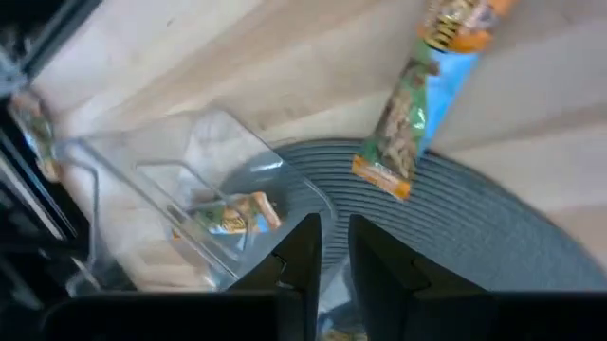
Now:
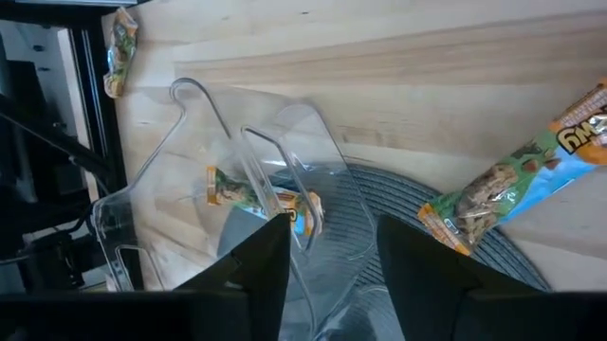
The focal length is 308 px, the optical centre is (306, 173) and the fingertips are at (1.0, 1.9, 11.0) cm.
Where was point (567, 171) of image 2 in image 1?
[453, 70]
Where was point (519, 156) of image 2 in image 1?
[403, 75]
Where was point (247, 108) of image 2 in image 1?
[168, 137]
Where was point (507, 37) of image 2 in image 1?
out of view
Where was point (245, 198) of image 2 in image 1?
[203, 221]
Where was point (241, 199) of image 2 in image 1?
[200, 224]
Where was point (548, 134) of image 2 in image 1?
[420, 41]
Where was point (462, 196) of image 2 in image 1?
[377, 136]
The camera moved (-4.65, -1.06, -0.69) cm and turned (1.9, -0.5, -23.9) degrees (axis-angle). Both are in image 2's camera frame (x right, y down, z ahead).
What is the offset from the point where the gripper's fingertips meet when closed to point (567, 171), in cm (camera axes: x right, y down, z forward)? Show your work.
Same point in image 1: (453, 70)
Lens distortion: small
Without the rotation = (453, 70) rotated by (-1.9, 0.5, 23.9) degrees = (482, 149)
Shift in x = 482 - 567 = -85 px
Pixels from centre = 482 - 306 = 176 px
Depth = (focal length · move right - pixels from centre · move ahead) / shift = (308 · (-4.65) - 176 · (-0.69)) / (-85) = (-1432.2 - (-121.44)) / (-85) = -1310.76 / (-85) = 15.4 cm
Right of the camera = (x - centre x) · depth / focal length = (567 - 306) · 15.4 / 308 = 13.1 cm
Down from the camera = (y - centre y) · depth / focal length = (171 - 173) · 15.4 / 308 = -0.1 cm
From the fingertips = (right, down, depth) - fingertips = (13.1, -0.1, 15.4) - (1.0, 1.9, 11.0) = (12.1, -2.0, 4.4) cm
Between the fingers? no
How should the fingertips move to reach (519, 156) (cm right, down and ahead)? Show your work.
Same point in image 1: (403, 75)
Lens distortion: small
Without the rotation = (403, 75) rotated by (-1.9, 0.5, 23.9) degrees = (434, 133)
Shift in x = 434 - 519 = -85 px
Pixels from centre = 434 - 306 = 128 px
Depth = (focal length · move right - pixels from centre · move ahead) / shift = (308 · (-4.65) - 128 · (-0.69)) / (-85) = (-1432.2 - (-88.32)) / (-85) = -1343.88 / (-85) = 15.8 cm
Right of the camera ≈ 11.1 cm
Down from the camera ≈ -0.9 cm
From the fingertips = (right, down, depth) - fingertips = (11.1, -0.9, 15.8) - (1.0, 1.9, 11.0) = (10.1, -2.8, 4.8) cm
Between the fingers? no
